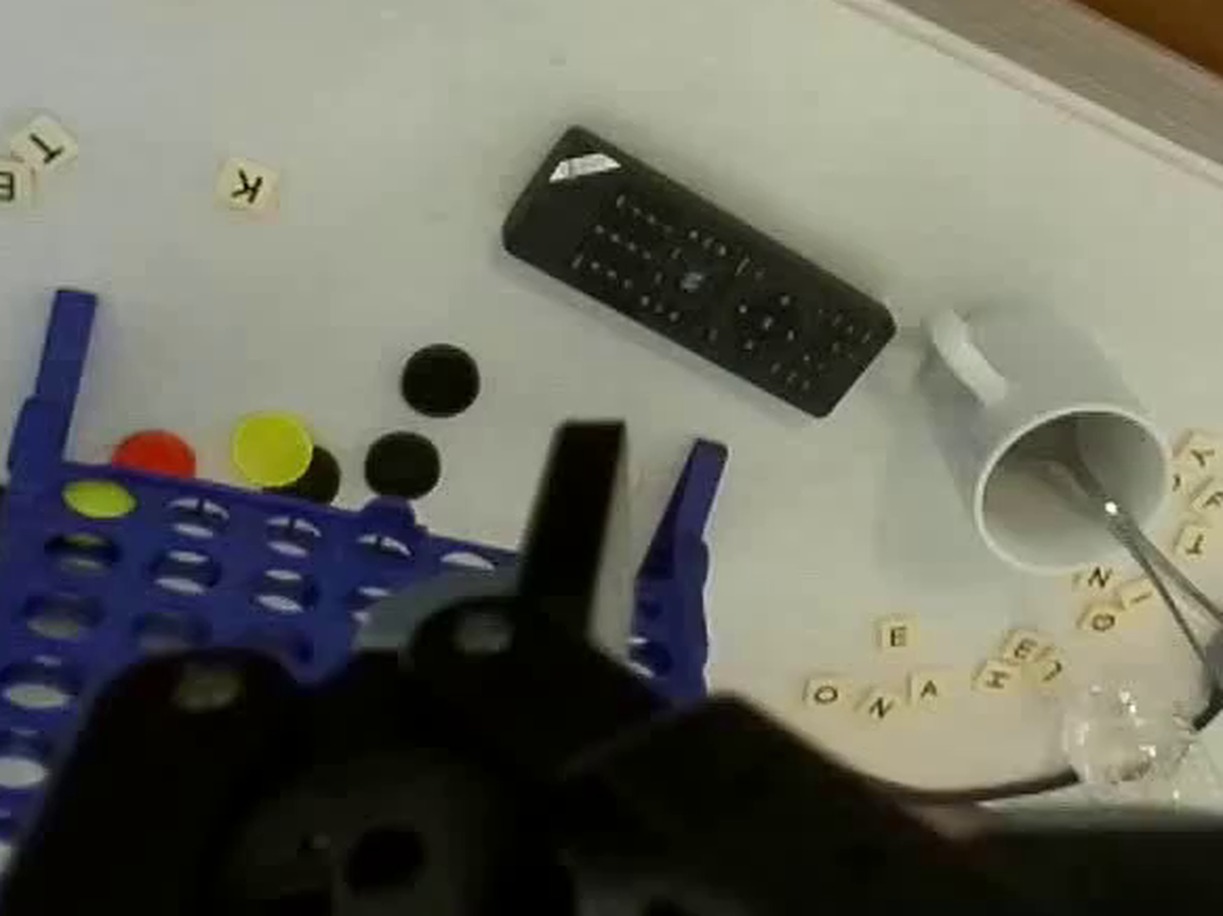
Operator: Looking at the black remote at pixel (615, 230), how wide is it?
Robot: My estimate is 2.2in.
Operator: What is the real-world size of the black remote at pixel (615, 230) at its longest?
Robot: 6.3in or so.
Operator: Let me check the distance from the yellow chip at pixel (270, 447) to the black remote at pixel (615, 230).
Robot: approx 7.0in
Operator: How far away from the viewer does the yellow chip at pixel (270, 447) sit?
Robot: The camera is 25.2in from the yellow chip at pixel (270, 447).
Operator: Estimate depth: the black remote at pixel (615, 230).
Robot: Roughly 23.5in.
